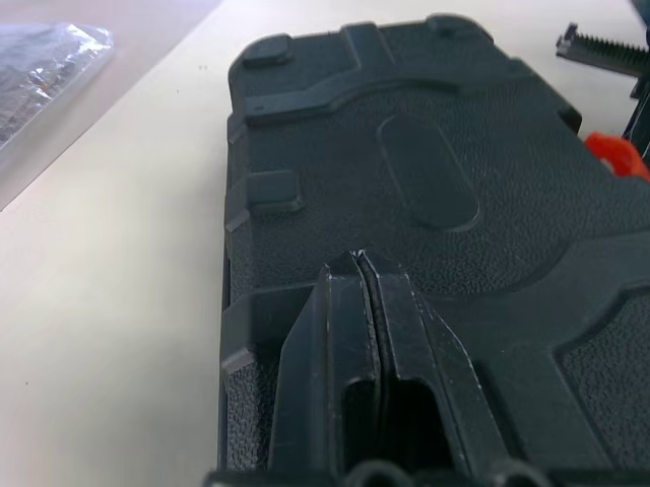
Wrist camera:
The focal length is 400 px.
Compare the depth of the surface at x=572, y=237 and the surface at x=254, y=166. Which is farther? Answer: the surface at x=254, y=166
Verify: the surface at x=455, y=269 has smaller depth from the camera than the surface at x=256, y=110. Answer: yes
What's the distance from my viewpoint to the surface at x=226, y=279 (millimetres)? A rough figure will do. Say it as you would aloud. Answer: one hundred nineteen millimetres
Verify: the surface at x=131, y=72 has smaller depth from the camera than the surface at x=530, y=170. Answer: no
